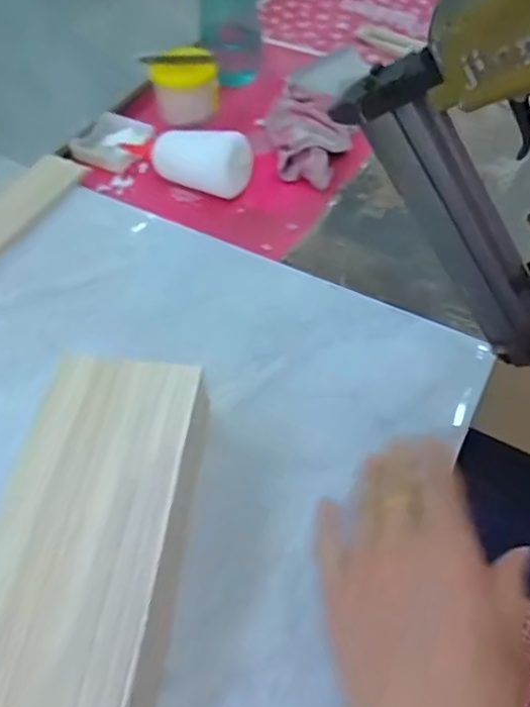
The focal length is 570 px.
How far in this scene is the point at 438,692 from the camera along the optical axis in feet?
0.770

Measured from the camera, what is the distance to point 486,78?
0.762ft

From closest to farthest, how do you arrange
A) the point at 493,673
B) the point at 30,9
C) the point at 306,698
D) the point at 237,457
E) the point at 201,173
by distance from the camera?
1. the point at 493,673
2. the point at 306,698
3. the point at 237,457
4. the point at 201,173
5. the point at 30,9

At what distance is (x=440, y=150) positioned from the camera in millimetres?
291

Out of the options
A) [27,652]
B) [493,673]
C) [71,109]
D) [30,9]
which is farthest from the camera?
[30,9]

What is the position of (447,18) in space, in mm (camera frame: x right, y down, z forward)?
(72, -132, 225)

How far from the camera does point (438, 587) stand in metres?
0.256

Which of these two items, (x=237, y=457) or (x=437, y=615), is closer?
(x=437, y=615)

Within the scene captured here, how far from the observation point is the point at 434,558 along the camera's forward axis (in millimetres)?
263

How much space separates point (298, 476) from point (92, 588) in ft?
0.514

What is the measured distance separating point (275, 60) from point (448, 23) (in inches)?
24.66

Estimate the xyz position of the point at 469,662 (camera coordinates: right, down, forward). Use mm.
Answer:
(86, 129, 240)

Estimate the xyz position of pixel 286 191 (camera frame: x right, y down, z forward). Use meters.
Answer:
(0.023, -0.175, 0.616)

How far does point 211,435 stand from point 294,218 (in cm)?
26.9

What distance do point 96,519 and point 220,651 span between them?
10.7 cm

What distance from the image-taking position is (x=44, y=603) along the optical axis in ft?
0.993

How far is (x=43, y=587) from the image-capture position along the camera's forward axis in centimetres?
30.8

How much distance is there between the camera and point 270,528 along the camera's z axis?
379 mm

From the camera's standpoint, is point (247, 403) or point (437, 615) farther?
point (247, 403)

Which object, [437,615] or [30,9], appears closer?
[437,615]

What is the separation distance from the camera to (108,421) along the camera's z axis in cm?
36.2

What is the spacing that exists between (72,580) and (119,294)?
0.265 meters

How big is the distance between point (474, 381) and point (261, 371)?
16.9 cm
